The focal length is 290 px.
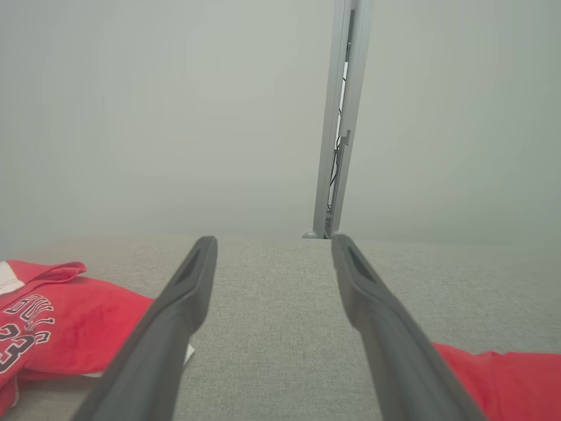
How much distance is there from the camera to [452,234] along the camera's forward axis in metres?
0.733

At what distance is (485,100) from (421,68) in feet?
0.529

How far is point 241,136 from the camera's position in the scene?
642 millimetres

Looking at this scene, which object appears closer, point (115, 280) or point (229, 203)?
point (115, 280)

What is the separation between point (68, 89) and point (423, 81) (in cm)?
75.0

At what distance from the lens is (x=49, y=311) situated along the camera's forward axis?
0.202 meters

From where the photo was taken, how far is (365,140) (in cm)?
65.4

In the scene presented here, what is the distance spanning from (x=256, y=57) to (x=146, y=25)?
0.722 feet

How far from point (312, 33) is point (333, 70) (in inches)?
3.14

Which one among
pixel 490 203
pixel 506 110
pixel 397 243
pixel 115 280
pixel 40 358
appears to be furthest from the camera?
pixel 490 203

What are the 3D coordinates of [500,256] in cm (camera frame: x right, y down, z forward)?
(33.3, 6.9, 42.4)

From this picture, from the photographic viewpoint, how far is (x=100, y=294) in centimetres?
24.7

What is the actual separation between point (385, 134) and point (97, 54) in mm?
627

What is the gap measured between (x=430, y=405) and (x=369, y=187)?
26.60 inches

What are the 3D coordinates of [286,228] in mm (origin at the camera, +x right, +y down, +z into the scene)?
(15, 46, 728)

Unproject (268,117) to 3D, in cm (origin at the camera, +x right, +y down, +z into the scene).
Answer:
(-2.6, -20.0, 62.9)

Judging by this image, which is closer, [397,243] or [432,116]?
[397,243]

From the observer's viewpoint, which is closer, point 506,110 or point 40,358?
point 40,358

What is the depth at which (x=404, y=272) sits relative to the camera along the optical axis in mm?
358

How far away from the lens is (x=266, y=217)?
2.350ft

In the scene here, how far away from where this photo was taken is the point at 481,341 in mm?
255

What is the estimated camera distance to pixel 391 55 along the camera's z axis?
0.589 metres

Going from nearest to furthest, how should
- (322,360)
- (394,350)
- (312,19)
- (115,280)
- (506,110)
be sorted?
(394,350) < (322,360) < (115,280) < (312,19) < (506,110)
